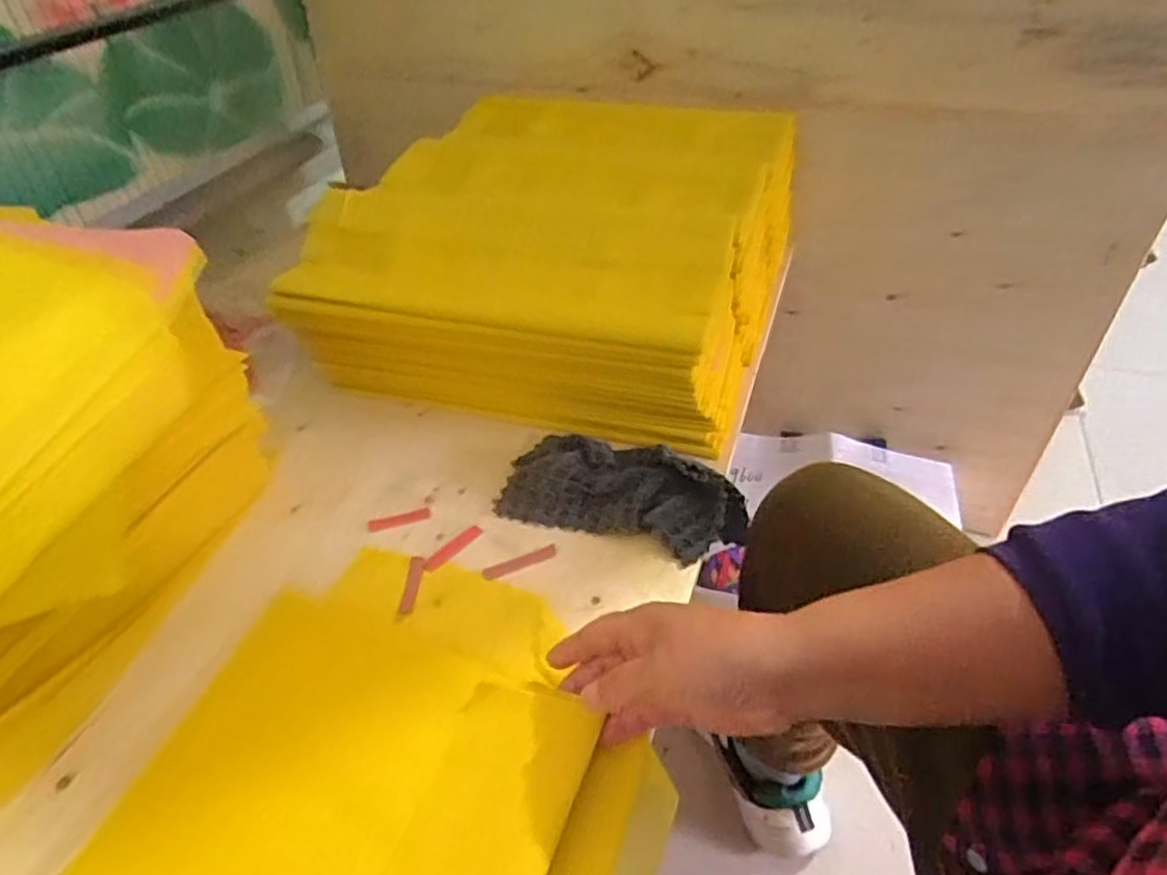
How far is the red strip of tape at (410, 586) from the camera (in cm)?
49.2
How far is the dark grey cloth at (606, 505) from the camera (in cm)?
54.1
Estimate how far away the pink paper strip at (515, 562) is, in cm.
51.3
